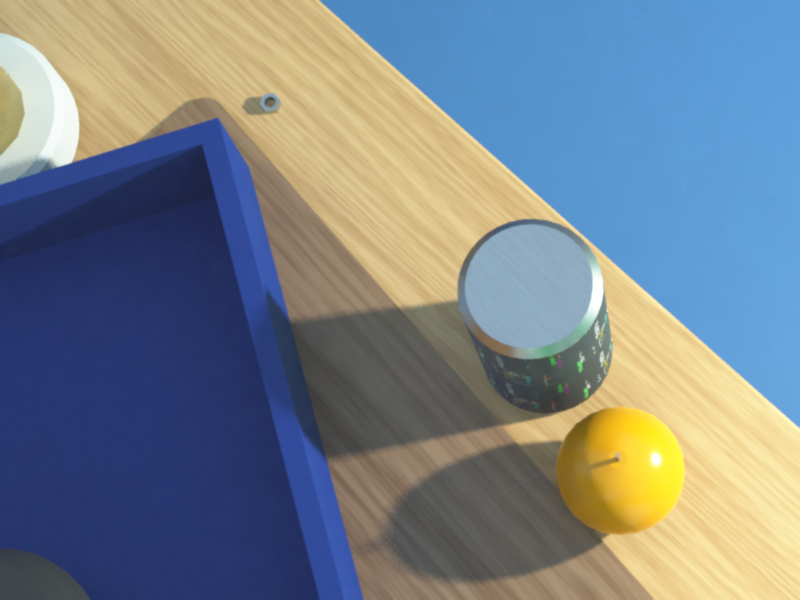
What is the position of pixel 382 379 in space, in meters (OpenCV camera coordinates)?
(-0.009, 0.040, 1.057)

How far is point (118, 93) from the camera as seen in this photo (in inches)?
44.19

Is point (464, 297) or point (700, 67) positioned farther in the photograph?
point (700, 67)

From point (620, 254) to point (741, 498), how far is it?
2.344 ft

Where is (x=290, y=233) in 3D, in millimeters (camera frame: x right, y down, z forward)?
(-57, -35, 1085)

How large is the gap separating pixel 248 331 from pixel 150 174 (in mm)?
96

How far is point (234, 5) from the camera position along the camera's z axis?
112.7 centimetres

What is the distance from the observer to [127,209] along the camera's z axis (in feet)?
3.538

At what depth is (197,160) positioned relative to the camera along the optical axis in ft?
3.418

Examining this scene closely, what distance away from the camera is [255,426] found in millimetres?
1056

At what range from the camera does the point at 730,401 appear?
1.032 m

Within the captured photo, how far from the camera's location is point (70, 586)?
97.4 centimetres

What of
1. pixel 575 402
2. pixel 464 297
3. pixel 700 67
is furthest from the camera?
pixel 700 67

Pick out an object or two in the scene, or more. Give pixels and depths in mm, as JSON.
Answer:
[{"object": "nut", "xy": [274, 107], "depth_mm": 1102}]

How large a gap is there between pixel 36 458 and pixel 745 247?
80.4 centimetres

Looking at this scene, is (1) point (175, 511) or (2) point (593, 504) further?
(1) point (175, 511)

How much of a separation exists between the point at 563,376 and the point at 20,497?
0.962 ft

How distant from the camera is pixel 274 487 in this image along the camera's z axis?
104.6 centimetres
